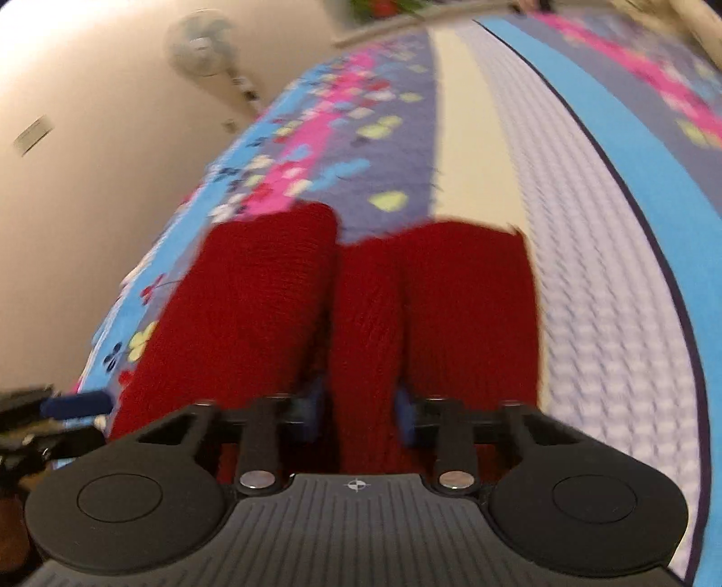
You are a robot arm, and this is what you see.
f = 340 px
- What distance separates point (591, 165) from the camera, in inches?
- Approximately 10.8 in.
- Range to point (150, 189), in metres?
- Approximately 1.326 m.
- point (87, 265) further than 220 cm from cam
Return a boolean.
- False
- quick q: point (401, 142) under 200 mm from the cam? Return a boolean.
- False
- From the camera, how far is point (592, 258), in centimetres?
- Approximately 21.5 cm.
